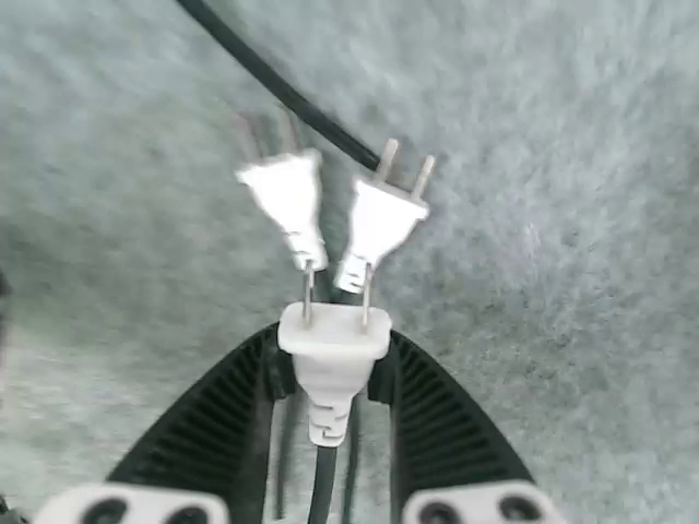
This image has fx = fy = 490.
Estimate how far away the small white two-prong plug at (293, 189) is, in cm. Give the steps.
Real span: about 2.1 cm
Endpoints: (251, 193), (319, 188)
Apparent span = sqrt((319 - 251)^2 + (193 - 188)^2) = 68 px
Depth = focal length * real span / apparent span = 490 * 2.1 / 68 = 15.1 cm
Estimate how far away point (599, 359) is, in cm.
20.0
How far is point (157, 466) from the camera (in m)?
0.08
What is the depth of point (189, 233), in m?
0.17
